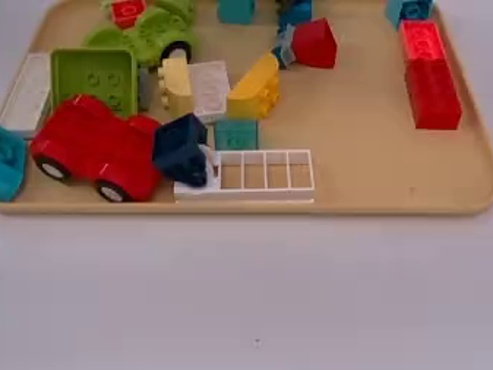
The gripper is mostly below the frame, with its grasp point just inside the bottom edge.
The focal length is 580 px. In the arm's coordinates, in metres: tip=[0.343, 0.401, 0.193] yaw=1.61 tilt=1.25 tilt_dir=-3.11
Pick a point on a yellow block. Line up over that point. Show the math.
Yellow block: pixel (255, 95)
Where the gripper would land: below the picture
Offset right in the picture ~ 0.008 m
Offset up in the picture ~ 0.295 m
Picture right, in the arm's axes = (cos(yaw), sin(yaw)) = (cos(1.61), sin(1.61)) = (-0.039, 0.999)
Picture up, in the arm's axes = (-sin(yaw), cos(yaw)) = (-0.999, -0.039)
Move = offset right * picture right + offset up * picture up = 0.008 * (-0.039, 0.999) + 0.295 * (-0.999, -0.039) = (-0.295, -0.004) m
New position = tip + move = (0.343, 0.401) + (-0.295, -0.004) = (0.048, 0.397) m
Distance to move = sqrt((-0.295)**2 + (-0.004)**2) = 0.295 m
Already lined up (within 0.02 m)? 0.295 >= 0.02, so no
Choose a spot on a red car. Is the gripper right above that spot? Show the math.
Red car: pixel (82, 144)
Where the gripper would land: below the picture
Offset right in the picture ~ -0.113 m
Offset up in the picture ~ 0.243 m
Picture right, in the arm's axes = (cos(yaw), sin(yaw)) = (cos(1.61), sin(1.61)) = (-0.039, 0.999)
Picture up, in the arm's axes = (-sin(yaw), cos(yaw)) = (-0.999, -0.039)
Move = offset right * picture right + offset up * picture up = -0.113 * (-0.039, 0.999) + 0.243 * (-0.999, -0.039) = (-0.238, -0.122) m
New position = tip + move = (0.343, 0.401) + (-0.238, -0.122) = (0.105, 0.279) m
Distance to move = sqrt((-0.238)**2 + (-0.122)**2) = 0.267 m
Lined up (within 0.02 m)? 0.267 >= 0.02, so no
